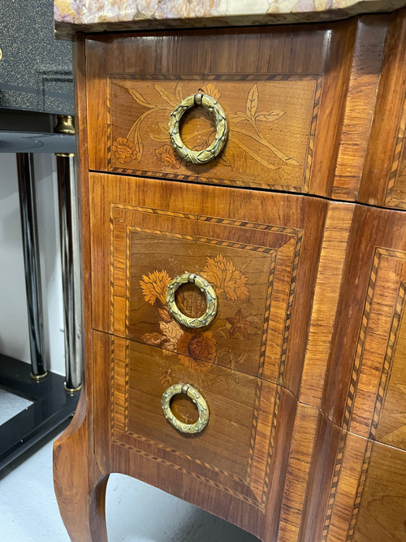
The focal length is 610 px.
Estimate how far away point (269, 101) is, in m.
0.383
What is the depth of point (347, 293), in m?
0.382
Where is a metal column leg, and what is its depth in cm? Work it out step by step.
Location: (70, 266)
Endpoints: (60, 117), (75, 390)
Apparent size = √((75 - 60)² + (390 - 117)²) = 273 px
Physical size ≈ 36.0 cm
Distance = focal length × physical size / apparent size = 610 × 36.0 / 273 = 80.4 cm
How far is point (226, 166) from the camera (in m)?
0.405
